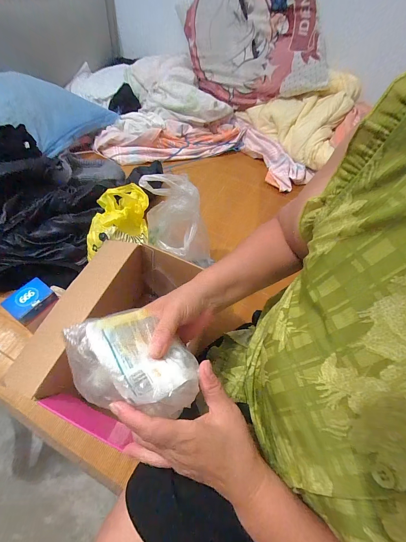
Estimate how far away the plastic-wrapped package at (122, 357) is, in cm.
27.0
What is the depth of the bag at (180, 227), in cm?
44.5
